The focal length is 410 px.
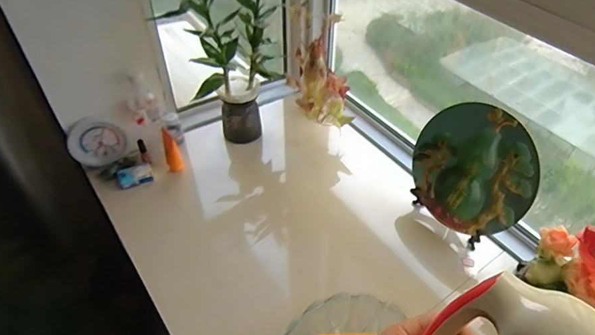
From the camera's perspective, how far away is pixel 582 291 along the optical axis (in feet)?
2.121

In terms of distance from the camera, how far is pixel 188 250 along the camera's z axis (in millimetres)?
1069

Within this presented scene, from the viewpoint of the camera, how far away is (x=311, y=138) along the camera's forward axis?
1347 mm

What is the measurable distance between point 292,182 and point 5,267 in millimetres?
794

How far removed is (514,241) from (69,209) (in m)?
1.244

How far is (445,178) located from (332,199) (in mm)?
661

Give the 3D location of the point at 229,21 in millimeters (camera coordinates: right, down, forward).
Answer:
(-144, -323, 952)

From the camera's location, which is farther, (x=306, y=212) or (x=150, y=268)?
(x=306, y=212)

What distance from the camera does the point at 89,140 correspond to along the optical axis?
105.3 centimetres

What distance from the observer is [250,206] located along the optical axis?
1439 mm

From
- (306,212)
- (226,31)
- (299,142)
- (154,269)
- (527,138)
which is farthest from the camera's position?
(306,212)

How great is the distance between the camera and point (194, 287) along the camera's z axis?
1074 millimetres

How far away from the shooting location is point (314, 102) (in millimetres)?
1095

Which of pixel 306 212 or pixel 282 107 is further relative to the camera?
pixel 306 212

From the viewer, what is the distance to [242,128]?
114.9 centimetres

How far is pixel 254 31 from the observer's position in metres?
0.990

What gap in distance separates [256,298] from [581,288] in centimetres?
75.5

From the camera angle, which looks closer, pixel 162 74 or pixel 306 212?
pixel 162 74

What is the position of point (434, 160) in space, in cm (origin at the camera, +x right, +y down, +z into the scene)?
(31.7, -1.7, 90.9)

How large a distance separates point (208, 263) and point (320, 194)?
0.540m

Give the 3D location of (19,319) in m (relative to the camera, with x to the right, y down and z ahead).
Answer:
(-0.568, 0.318, 0.920)

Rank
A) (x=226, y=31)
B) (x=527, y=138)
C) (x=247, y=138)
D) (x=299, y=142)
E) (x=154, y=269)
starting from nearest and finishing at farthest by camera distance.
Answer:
1. (x=527, y=138)
2. (x=226, y=31)
3. (x=154, y=269)
4. (x=247, y=138)
5. (x=299, y=142)

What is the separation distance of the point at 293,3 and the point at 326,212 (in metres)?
0.738
